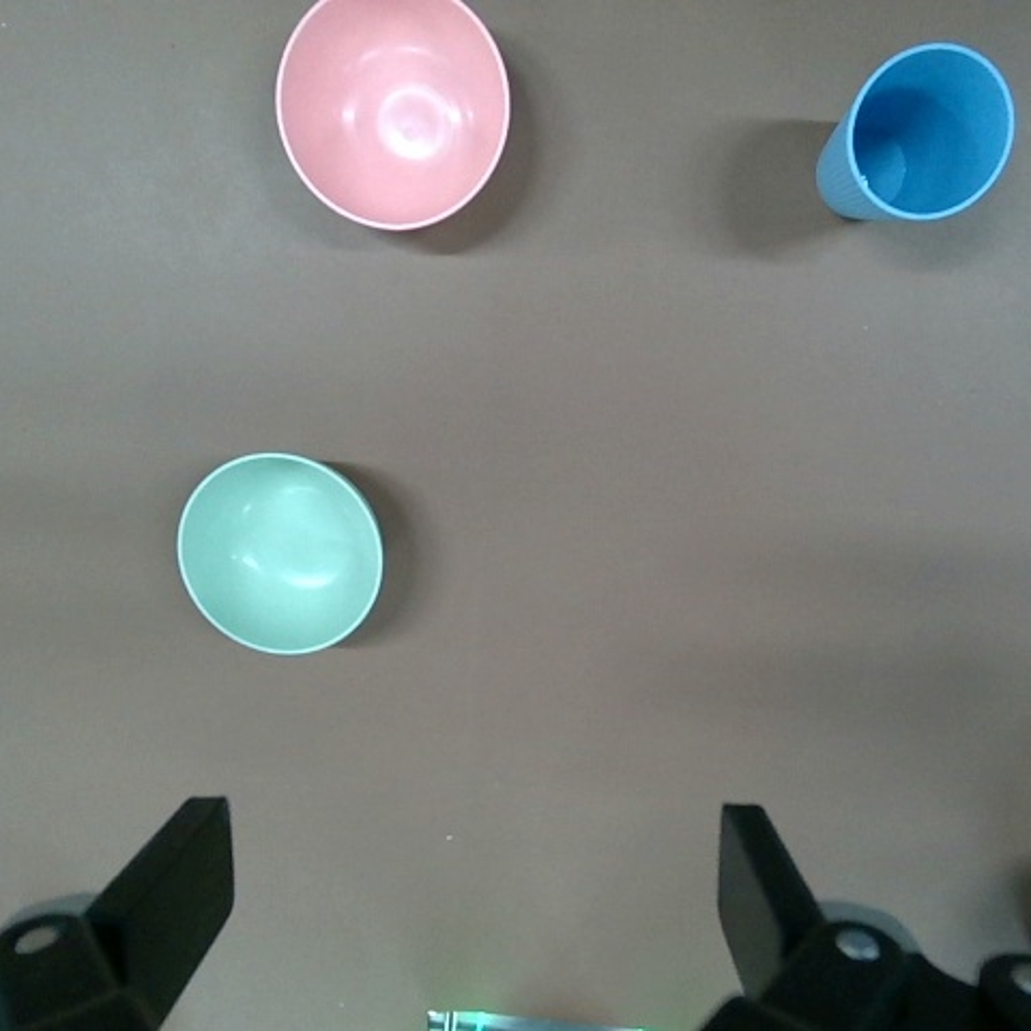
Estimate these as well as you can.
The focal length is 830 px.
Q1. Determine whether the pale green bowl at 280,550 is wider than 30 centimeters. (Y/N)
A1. N

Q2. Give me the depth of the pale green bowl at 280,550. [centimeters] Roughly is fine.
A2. 59 centimeters

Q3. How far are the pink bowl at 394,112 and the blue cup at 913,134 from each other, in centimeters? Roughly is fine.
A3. 32 centimeters

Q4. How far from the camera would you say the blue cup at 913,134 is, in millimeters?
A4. 495 millimeters

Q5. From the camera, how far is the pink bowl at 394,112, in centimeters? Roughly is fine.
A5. 51 centimeters

